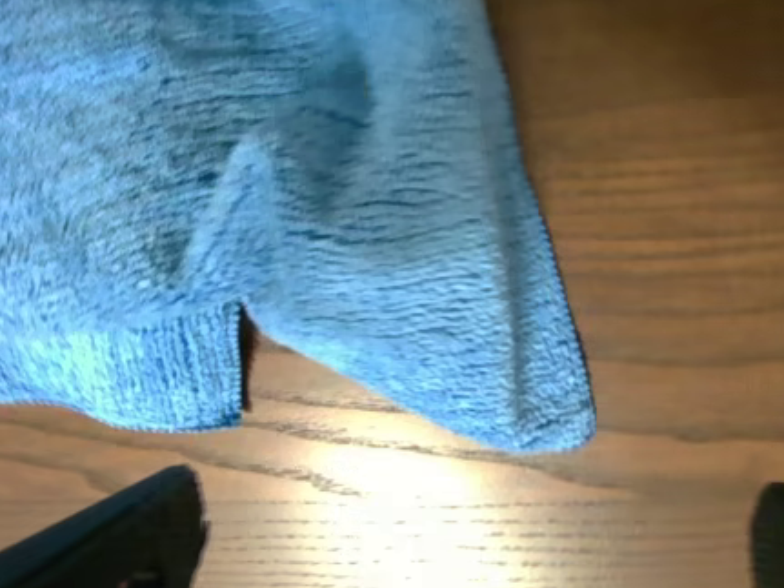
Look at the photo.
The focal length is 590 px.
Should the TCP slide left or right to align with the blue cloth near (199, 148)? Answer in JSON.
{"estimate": "left"}
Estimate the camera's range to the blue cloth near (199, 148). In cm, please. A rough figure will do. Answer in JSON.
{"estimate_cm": 19}
